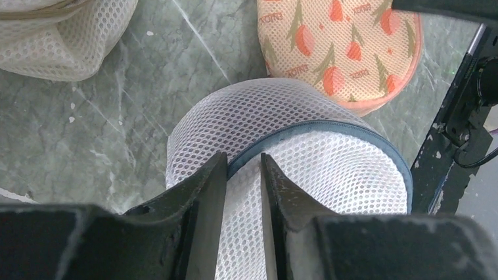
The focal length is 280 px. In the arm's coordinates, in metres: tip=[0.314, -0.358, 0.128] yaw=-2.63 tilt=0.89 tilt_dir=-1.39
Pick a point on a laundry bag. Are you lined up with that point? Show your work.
Laundry bag: at (270, 116)
Going straight down, the gripper lands at: (242, 156)
Error right in the picture ≈ 0.023 m
Error up in the picture ≈ 0.021 m
Picture right, in the arm's axes = (cos(yaw), sin(yaw)) = (cos(-2.63), sin(-2.63)) = (-0.872, -0.490)
Picture up, in the arm's axes = (-sin(yaw), cos(yaw)) = (0.490, -0.872)
Move = error right × picture right + error up × picture up = 0.023 × (-0.872, -0.490) + 0.021 × (0.490, -0.872) = (-0.010, -0.030) m
Target = tip + move = (0.314, -0.358) + (-0.010, -0.030) = (0.304, -0.388) m
Length of the move = √((-0.010)² + (-0.030)²) = 0.032 m
Lined up (within 0.02 m)? 0.032 ≥ 0.02, so no
